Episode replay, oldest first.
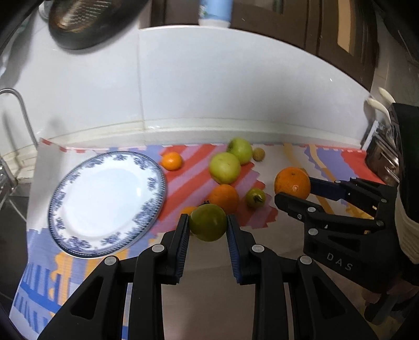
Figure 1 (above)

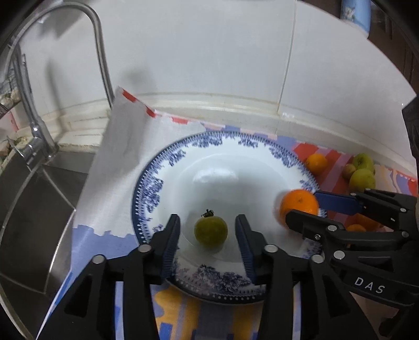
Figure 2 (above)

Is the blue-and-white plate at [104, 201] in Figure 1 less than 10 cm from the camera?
Nope
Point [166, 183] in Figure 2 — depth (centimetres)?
About 17.6 cm
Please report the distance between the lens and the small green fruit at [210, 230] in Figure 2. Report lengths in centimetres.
About 12.4 cm
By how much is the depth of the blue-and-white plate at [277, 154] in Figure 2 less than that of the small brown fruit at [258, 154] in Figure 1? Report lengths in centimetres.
9.1 cm
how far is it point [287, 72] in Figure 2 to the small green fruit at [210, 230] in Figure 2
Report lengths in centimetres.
About 23.4 cm
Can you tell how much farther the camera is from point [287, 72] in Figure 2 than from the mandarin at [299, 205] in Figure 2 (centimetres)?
About 4.8 cm
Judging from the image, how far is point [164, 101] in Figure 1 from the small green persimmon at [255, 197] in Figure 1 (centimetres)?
About 23.2 cm
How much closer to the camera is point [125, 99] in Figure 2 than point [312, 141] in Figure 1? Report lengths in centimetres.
18.9 cm
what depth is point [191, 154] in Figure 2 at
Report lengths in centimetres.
About 20.9 cm
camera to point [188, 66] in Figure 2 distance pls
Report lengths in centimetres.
About 19.6 cm
